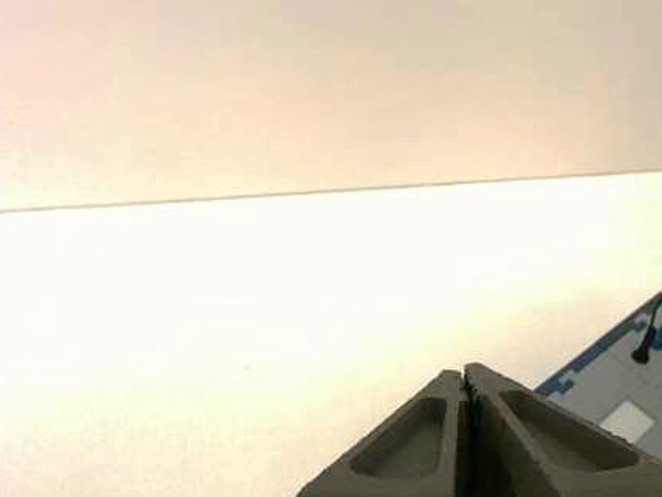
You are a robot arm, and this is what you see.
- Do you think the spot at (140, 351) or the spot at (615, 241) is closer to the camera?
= spot at (140, 351)
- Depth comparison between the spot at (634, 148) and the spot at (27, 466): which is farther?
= spot at (634, 148)
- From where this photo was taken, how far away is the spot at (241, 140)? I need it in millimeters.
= 733
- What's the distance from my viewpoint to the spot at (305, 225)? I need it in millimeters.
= 748
